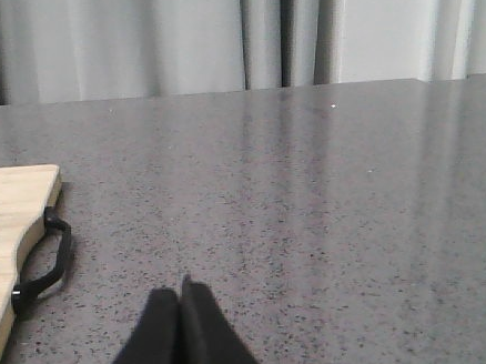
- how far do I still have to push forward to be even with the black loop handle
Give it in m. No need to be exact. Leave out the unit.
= 0.15
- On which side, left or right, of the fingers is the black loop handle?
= left
